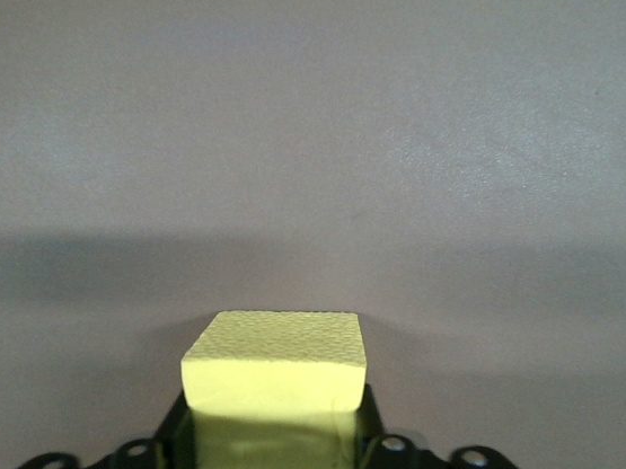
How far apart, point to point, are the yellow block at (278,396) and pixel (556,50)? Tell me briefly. Somewhere around 0.179 m.
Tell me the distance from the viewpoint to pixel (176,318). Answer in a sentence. The depth is 0.192 m.
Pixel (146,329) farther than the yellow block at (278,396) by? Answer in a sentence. That's about 0.063 m.
